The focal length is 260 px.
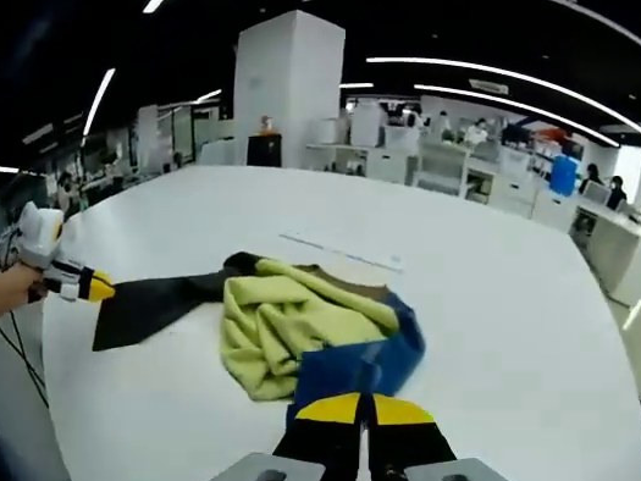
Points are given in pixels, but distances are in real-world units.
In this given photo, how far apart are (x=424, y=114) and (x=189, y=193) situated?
653.6 cm

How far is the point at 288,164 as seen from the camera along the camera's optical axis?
2927 millimetres

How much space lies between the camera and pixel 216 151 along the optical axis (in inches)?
78.30

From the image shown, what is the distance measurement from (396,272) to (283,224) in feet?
0.991

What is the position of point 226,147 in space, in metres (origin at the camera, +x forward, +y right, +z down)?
(2.056, -0.831, -0.823)

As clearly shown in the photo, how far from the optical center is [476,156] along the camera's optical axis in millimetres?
3036

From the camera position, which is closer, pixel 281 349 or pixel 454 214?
pixel 281 349

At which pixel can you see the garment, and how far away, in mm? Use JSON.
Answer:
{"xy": [309, 327], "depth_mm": 253}

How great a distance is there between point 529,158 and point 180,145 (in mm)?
5926

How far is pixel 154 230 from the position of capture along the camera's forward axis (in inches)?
25.20

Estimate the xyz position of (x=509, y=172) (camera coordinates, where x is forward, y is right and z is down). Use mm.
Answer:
(1696, 1534, -634)

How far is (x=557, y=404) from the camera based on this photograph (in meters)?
0.150

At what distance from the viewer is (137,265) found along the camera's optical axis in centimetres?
46.6

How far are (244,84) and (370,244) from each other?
3.328 meters

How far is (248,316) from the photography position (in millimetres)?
280

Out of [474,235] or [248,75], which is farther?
[248,75]

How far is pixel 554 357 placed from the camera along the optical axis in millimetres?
210

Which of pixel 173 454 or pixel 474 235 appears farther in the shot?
pixel 474 235
